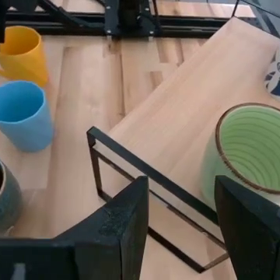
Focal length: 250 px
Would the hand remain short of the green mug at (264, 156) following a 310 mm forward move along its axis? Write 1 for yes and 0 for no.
0

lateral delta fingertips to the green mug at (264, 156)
95 mm to the right

